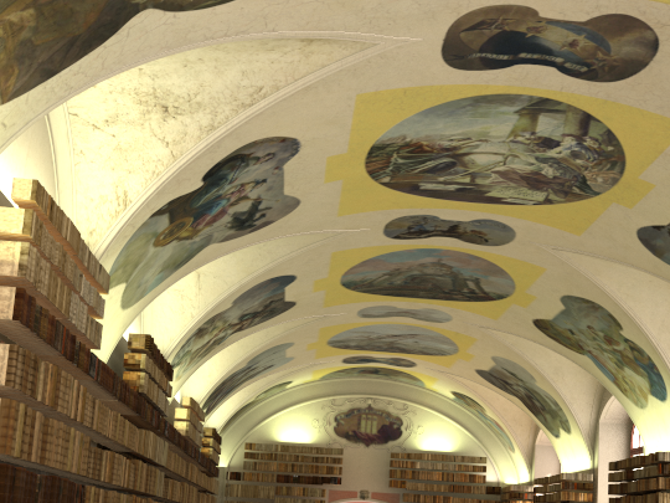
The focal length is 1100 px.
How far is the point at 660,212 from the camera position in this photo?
1665 cm

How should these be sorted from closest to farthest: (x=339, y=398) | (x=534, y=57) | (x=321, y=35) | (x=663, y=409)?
(x=321, y=35), (x=534, y=57), (x=663, y=409), (x=339, y=398)

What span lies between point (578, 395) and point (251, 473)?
516 inches

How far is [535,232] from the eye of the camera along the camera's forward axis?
19562 millimetres

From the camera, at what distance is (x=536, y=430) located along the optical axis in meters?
36.8

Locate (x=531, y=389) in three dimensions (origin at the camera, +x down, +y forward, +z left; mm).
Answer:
(3916, 30877, -5605)

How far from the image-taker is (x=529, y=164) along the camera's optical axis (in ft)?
54.1

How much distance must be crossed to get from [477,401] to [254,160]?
23848 millimetres

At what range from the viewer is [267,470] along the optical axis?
123ft

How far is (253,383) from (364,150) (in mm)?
21183

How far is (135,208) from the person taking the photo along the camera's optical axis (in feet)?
45.0

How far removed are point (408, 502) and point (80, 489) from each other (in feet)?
88.3

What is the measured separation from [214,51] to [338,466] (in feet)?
91.9

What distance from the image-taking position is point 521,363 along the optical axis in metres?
29.3

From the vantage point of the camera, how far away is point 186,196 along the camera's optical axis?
578 inches

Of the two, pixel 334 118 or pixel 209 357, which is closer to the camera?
pixel 334 118

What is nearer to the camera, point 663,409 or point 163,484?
point 163,484

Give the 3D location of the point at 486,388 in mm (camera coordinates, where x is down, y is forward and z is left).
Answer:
(4484, 35750, -5000)

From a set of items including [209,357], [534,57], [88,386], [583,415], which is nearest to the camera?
[534,57]

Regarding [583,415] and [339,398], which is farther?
[339,398]

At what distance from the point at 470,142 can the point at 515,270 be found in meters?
6.79

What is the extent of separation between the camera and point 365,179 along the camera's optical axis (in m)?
17.1

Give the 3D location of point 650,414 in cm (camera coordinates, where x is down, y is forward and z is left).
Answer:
(359, 2383, -701)
